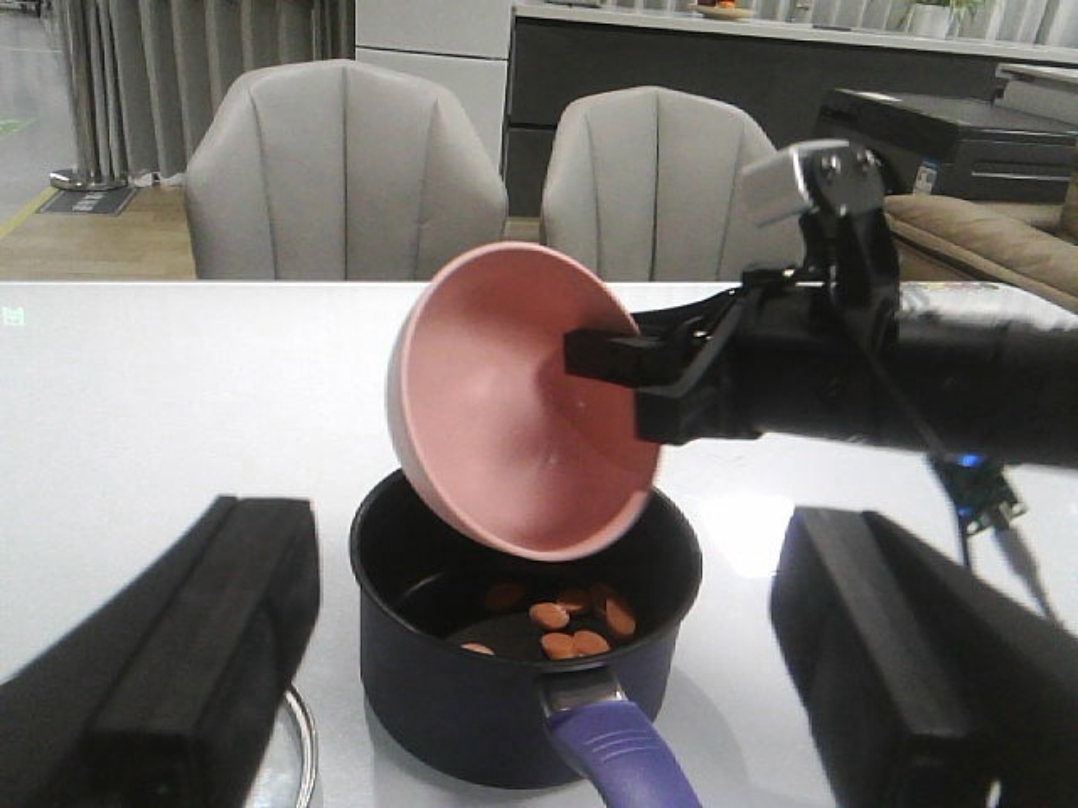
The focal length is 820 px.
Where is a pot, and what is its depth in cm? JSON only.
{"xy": [511, 716], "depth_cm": 34.9}
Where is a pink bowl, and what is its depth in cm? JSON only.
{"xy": [517, 450], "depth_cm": 38.4}
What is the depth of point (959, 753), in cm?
7.0
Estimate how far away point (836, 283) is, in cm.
30.4
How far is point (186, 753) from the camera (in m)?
0.08
